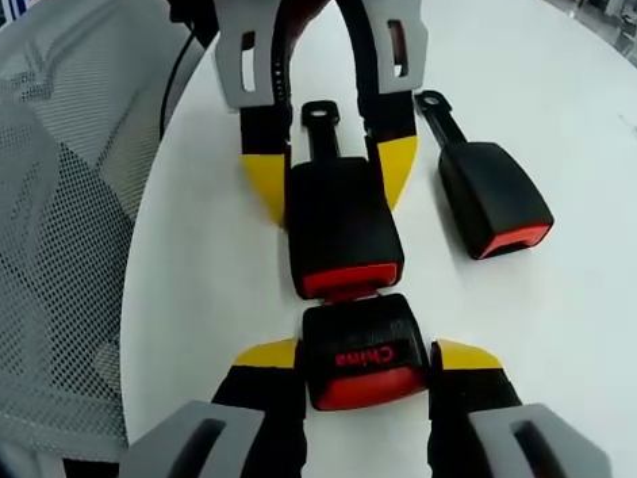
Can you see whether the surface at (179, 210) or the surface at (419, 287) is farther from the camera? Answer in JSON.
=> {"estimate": "surface at (179, 210)"}
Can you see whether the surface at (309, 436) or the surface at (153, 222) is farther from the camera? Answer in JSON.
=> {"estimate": "surface at (153, 222)"}
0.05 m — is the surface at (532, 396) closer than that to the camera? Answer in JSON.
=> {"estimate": false}
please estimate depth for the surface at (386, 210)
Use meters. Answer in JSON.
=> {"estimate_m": 0.138}
